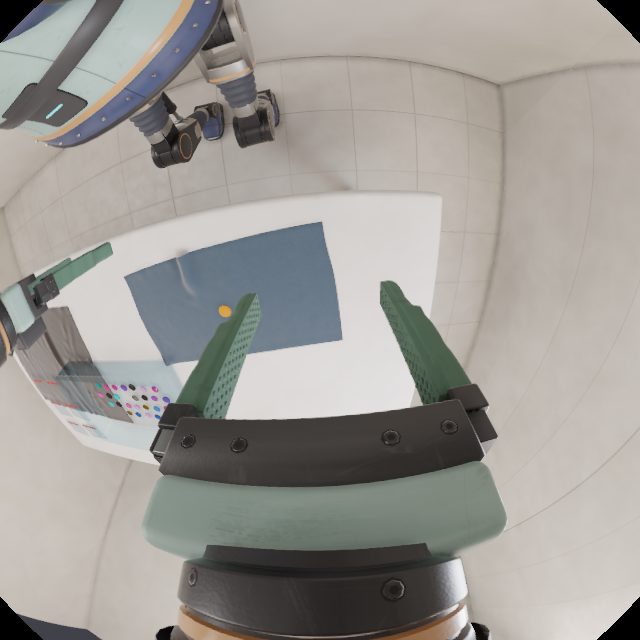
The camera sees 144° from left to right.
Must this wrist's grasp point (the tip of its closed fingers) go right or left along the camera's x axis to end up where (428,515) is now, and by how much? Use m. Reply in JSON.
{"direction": "right", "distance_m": 0.021}

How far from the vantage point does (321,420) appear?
6.1 centimetres

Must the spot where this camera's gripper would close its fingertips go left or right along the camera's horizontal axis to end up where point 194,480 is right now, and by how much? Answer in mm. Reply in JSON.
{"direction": "left", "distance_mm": 29}

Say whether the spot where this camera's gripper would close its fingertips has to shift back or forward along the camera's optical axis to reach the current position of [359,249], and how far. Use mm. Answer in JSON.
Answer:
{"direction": "forward", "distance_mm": 309}

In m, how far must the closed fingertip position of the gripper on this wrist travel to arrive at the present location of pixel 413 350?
0.081

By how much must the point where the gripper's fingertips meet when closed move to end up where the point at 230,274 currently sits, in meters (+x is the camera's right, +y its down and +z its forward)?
(-0.182, -0.078, 0.324)

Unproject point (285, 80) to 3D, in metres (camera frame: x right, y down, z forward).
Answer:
(-0.152, -1.057, 0.765)

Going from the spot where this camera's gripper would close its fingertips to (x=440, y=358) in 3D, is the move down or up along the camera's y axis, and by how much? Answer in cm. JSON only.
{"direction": "down", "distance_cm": 2.9}

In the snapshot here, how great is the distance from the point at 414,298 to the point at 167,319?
0.581 meters

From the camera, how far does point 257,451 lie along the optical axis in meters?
0.054

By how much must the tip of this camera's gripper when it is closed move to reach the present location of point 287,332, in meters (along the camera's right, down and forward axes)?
(-0.073, 0.043, 0.405)

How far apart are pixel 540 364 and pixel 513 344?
0.779 feet

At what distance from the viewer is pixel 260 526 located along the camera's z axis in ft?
0.122

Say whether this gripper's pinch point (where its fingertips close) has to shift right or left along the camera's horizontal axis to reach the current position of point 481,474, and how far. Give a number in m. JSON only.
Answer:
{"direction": "right", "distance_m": 0.035}

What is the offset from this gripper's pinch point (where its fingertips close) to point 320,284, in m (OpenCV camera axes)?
(0.002, -0.057, 0.346)

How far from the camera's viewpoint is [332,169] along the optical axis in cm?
101.0

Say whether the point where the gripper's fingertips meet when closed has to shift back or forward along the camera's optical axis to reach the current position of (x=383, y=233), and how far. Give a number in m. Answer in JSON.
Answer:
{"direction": "forward", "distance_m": 0.293}

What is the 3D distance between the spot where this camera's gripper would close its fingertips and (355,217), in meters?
0.333

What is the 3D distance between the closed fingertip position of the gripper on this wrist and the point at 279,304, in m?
0.377

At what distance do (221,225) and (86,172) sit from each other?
140.1 cm
